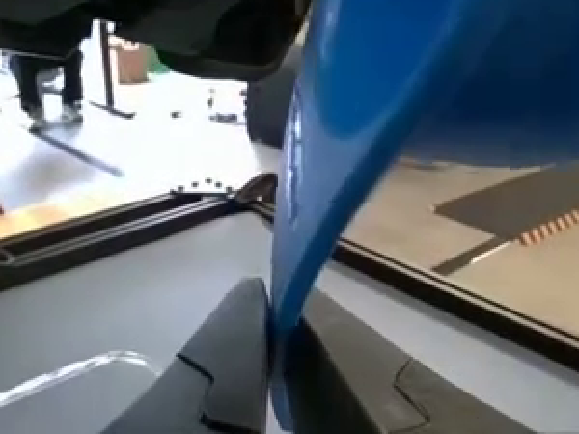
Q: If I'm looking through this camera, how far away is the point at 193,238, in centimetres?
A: about 73.5 centimetres
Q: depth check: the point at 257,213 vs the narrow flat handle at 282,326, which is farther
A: the point at 257,213
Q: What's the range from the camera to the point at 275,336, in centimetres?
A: about 9.2 centimetres
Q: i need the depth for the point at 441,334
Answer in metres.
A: about 0.535 metres
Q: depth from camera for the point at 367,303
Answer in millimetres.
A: about 584 millimetres
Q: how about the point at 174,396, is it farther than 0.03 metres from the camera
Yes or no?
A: yes
